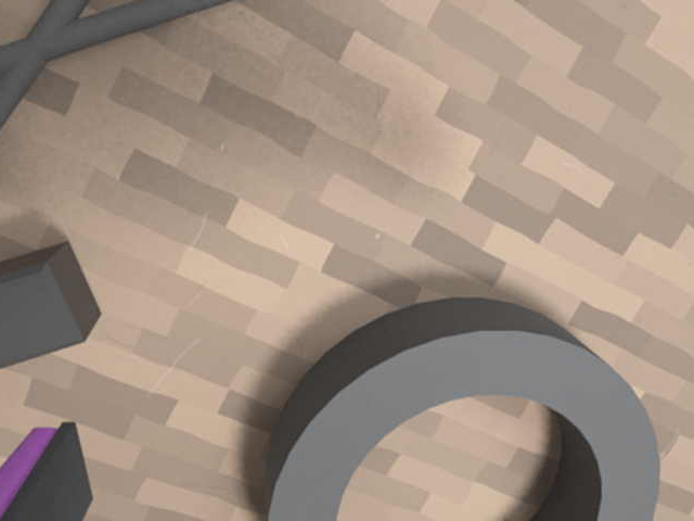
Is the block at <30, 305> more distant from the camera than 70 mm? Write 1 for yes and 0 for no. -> 1
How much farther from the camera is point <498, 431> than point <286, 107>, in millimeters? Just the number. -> 38
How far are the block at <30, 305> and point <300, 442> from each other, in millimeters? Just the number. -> 70
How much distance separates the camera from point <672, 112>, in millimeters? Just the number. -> 169
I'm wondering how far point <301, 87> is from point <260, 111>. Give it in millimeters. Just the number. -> 12
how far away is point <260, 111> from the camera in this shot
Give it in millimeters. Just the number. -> 153
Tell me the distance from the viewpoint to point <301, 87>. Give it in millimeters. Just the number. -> 153
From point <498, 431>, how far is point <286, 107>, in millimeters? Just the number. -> 116
